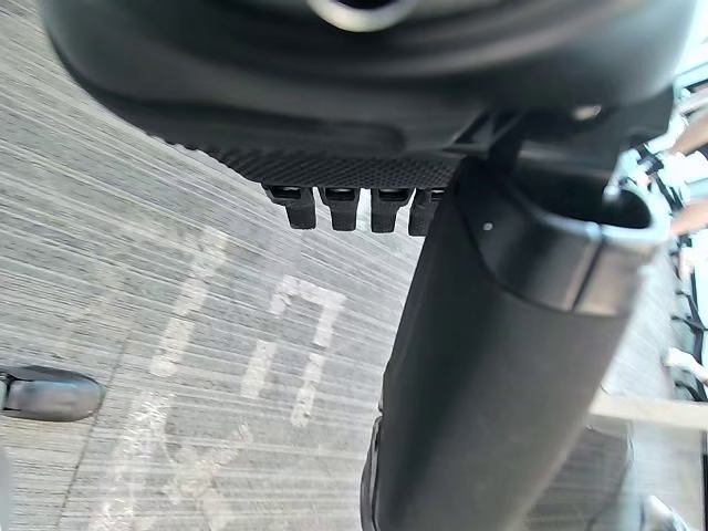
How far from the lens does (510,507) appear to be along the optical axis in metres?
0.060

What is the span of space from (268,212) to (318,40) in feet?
2.328

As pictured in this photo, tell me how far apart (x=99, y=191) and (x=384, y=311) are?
0.632 meters

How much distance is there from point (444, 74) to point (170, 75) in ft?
0.111

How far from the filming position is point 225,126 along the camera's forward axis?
0.048 meters

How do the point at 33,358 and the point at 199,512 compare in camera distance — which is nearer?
the point at 33,358

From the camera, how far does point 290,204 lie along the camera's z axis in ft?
0.405

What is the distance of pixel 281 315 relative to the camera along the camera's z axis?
0.702m

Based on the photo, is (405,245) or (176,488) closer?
(176,488)

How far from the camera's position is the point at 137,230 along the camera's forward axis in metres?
0.554

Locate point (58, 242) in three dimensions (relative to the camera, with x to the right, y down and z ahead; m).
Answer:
(-0.463, -0.059, 0.489)

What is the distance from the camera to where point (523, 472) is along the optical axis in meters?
0.057

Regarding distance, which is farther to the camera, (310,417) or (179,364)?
(310,417)

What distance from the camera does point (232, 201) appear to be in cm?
65.9

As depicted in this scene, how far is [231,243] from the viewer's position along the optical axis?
0.650 metres

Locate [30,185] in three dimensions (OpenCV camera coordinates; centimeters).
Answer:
(-49.4, -14.1, 47.5)

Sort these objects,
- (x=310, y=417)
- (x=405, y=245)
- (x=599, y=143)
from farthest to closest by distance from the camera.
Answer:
(x=405, y=245)
(x=310, y=417)
(x=599, y=143)

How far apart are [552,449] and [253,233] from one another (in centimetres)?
69.3

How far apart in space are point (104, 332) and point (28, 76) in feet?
1.316

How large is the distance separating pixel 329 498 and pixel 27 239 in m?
0.721

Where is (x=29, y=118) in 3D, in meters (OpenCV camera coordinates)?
(-0.504, -0.242, 0.479)

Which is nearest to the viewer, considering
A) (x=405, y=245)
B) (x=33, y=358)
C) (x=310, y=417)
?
(x=33, y=358)

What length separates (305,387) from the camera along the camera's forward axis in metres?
0.723
